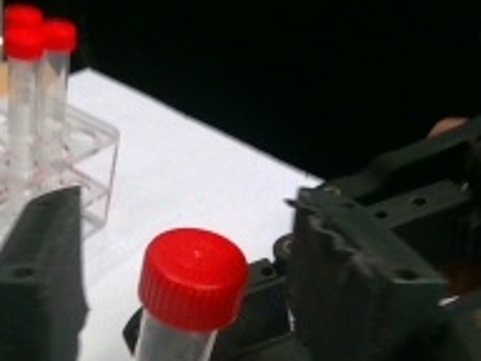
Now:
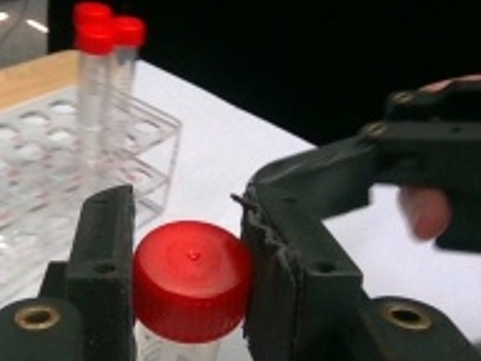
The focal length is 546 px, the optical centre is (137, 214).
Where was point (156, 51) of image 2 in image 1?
[108, 59]
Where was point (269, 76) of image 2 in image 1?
[224, 86]
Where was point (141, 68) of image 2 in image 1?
[87, 78]
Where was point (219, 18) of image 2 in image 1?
[174, 29]
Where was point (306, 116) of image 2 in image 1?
[262, 125]
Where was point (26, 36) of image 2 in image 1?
out of view
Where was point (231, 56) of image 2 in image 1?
[187, 66]
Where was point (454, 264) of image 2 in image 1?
hidden
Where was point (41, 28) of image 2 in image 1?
out of view
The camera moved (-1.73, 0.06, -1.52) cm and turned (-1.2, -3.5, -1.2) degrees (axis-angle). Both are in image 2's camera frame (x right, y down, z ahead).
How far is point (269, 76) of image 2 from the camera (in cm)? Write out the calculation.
Match in image 1: (224, 86)
Lens distortion: small
With the camera's turn undone = (224, 86) rotated by (1.2, 3.5, 1.2) degrees = (262, 75)
Disparity in x = 262 - 269 = -7 px, too small to triangulate
Depth by eye ≈ 113.0 cm
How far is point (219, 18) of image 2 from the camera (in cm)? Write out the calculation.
Match in image 1: (174, 29)
Lens distortion: small
With the camera's turn undone = (174, 29) rotated by (1.2, 3.5, 1.2) degrees = (212, 16)
Disparity in x = 212 - 219 = -7 px, too small to triangulate
Depth by eye ≈ 119.2 cm
